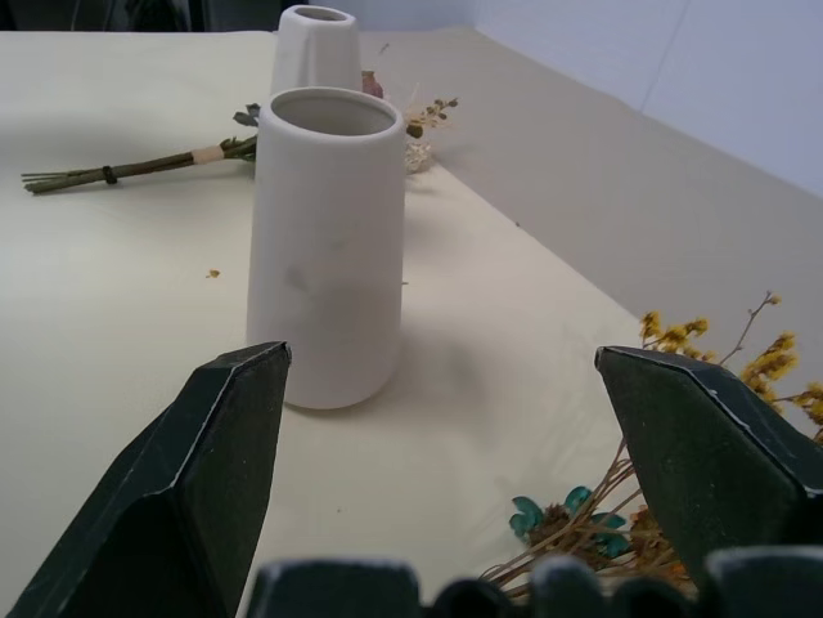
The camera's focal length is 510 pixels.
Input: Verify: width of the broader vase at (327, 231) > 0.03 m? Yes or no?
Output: yes
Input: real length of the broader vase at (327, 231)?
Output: 0.143 m
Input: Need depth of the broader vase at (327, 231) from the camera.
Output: 0.195 m
